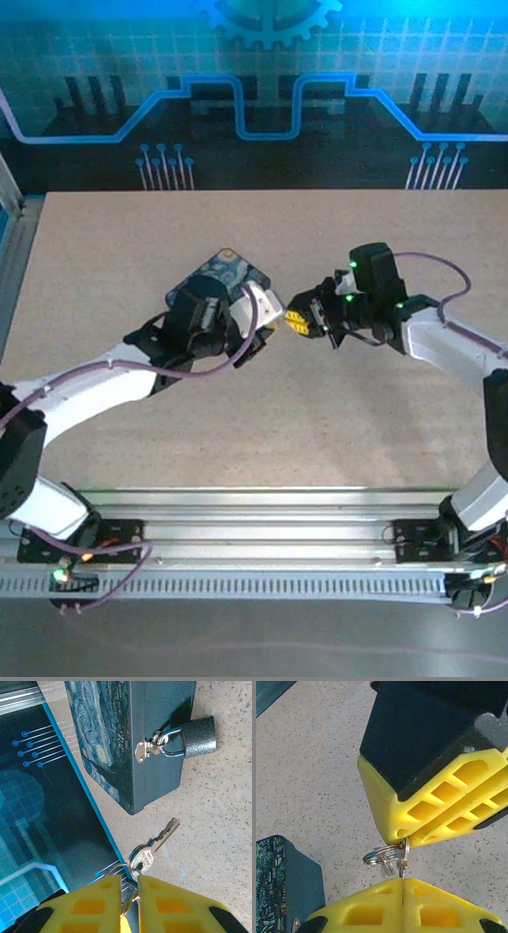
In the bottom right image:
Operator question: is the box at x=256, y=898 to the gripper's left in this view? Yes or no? Yes.
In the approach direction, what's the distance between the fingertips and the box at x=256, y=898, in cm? 6.5 centimetres.
